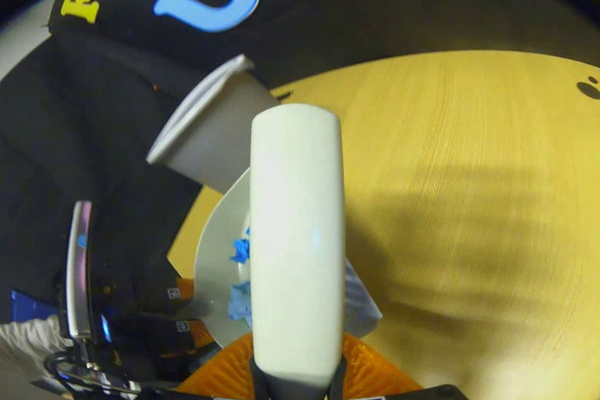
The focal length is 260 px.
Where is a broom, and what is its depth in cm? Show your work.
Position in the image: (295, 239)
Edges: (252, 309), (343, 309)
Size in the image = 343 - 252 = 91 px
True size ≈ 3.4 cm
Depth = focal length · true size / size in the image = 260 · 3.4 / 91 = 9.7 cm
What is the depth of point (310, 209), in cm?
8.9
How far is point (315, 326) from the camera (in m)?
0.089
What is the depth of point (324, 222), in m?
0.089
